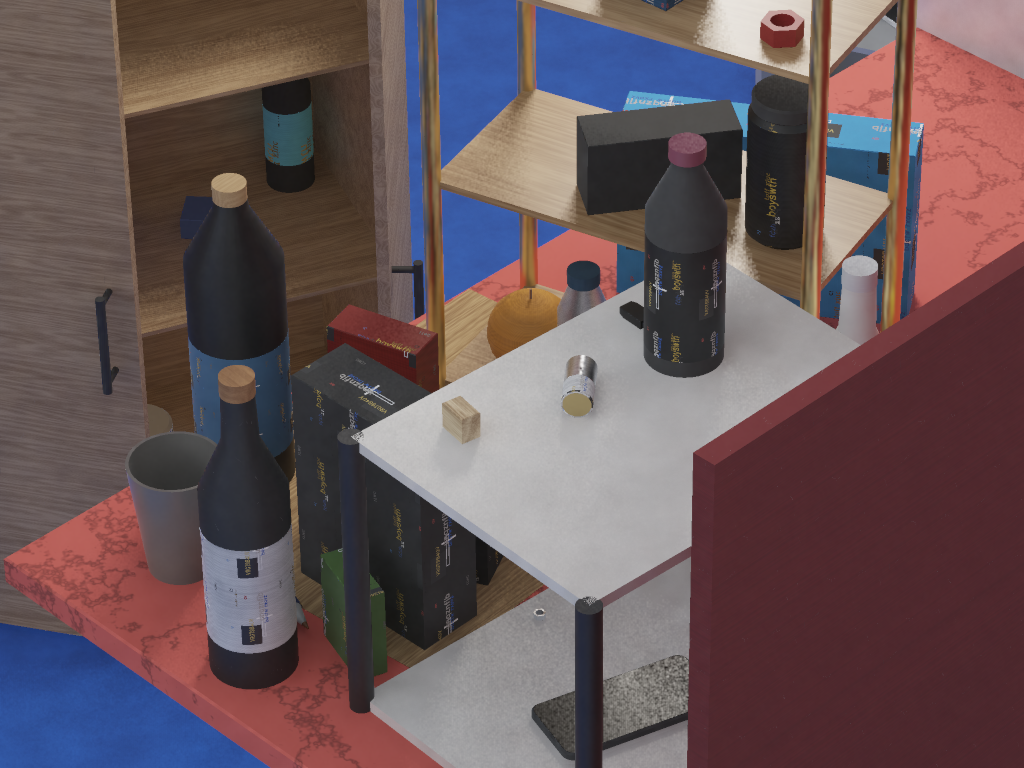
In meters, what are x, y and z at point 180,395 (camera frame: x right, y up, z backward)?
(-0.424, -0.015, -5.328)

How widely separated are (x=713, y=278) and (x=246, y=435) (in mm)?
399

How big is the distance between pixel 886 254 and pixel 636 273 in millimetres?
313

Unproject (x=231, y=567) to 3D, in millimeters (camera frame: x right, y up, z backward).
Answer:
(-231, -151, -3424)

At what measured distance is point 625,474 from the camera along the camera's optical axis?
3.27m

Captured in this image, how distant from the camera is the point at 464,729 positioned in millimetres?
3443

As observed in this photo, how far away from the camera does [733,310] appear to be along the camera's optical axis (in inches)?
135.67

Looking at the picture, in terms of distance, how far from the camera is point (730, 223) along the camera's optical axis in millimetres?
3646

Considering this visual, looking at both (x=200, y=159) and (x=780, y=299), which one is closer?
(x=780, y=299)

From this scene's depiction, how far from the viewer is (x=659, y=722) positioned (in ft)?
11.27

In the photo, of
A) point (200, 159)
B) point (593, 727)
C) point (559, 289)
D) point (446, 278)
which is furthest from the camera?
point (446, 278)

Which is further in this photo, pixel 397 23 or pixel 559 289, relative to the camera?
pixel 397 23

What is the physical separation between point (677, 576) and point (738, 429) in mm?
764

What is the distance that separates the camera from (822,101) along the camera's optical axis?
3.43 m

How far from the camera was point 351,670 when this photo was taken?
3.45 metres

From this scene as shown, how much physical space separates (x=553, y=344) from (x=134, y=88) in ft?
4.82

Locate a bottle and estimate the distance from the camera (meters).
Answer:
[247,547], 3.410 meters

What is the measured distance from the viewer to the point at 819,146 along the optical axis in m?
3.45
